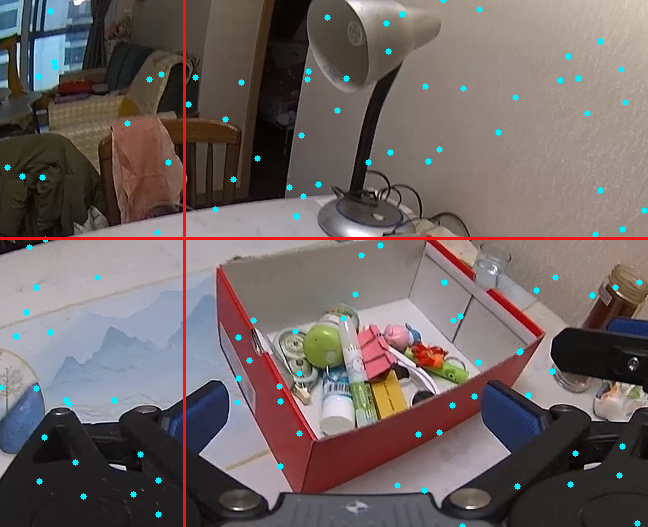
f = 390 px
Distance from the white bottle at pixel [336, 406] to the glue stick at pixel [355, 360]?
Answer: distance from the glue stick at pixel [355, 360] to the white bottle at pixel [336, 406] is roughly 1.9 in
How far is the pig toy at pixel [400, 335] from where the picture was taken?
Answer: The camera is separated from the pig toy at pixel [400, 335] by 17.8 in.
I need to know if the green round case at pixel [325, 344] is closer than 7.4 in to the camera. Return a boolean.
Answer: False
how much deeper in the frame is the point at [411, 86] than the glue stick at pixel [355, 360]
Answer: From the viewpoint, the point at [411, 86] is farther than the glue stick at pixel [355, 360] by approximately 18.6 in.
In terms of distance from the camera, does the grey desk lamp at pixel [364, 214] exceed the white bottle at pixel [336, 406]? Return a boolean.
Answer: True
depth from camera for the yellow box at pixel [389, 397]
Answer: The depth of the yellow box at pixel [389, 397] is 14.5 in.
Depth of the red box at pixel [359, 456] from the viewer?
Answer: From the lens, the red box at pixel [359, 456] is about 11.4 in away.
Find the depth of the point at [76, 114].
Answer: The distance from the camera to the point at [76, 114] comes out to 79.0 in.
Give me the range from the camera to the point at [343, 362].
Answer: The depth of the point at [343, 362] is 16.0 in.
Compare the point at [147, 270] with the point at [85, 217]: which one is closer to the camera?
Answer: Out of the point at [147, 270] and the point at [85, 217], closest to the camera is the point at [147, 270].
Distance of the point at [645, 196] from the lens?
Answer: The point at [645, 196] lies at roughly 18.9 in from the camera.
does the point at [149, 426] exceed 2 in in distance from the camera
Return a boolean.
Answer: True
